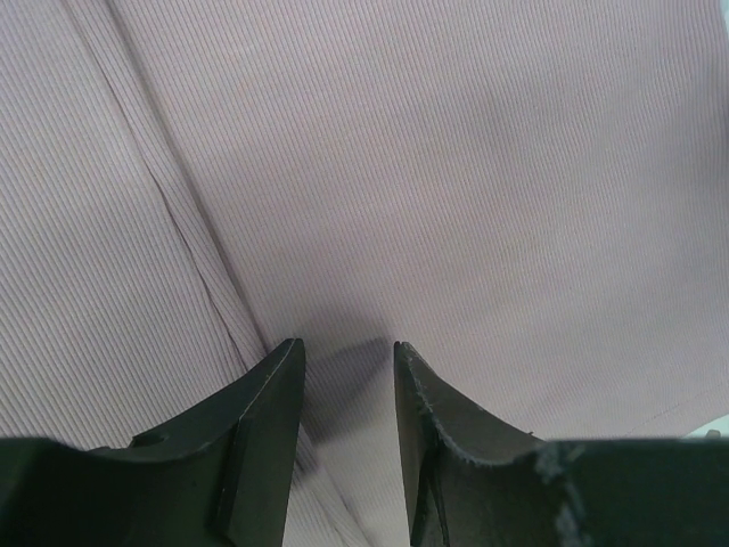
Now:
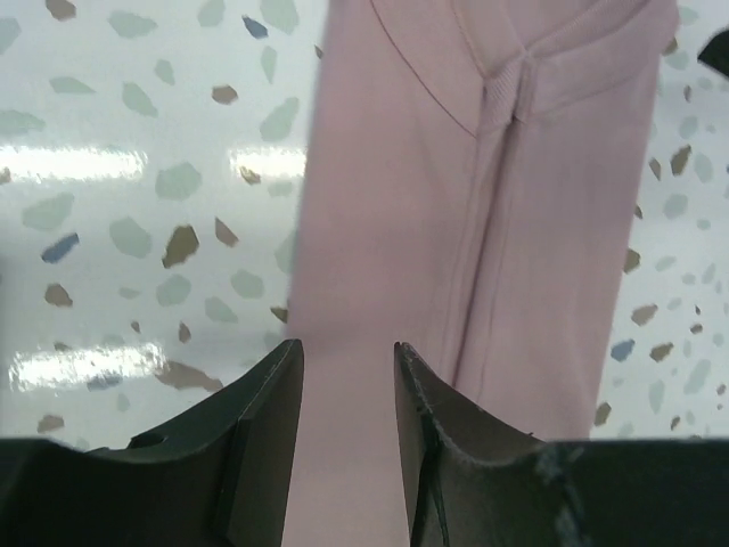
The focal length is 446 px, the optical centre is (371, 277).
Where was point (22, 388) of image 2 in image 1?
out of view
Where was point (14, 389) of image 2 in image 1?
out of view
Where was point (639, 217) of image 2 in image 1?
out of view
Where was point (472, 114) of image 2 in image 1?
out of view
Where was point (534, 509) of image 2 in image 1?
on the gripper
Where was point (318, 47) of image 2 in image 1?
out of view
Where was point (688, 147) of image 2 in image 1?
out of view
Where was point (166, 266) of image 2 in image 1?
out of view
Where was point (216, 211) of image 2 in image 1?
out of view
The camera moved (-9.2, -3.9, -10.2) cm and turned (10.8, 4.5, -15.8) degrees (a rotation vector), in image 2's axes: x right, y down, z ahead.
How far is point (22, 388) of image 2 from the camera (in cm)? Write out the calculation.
Match in image 1: out of view, so can't triangulate
Depth by eye ≈ 18.3 cm
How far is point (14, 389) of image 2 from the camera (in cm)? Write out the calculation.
Match in image 1: out of view, so can't triangulate
Depth by eye ≈ 18.2 cm
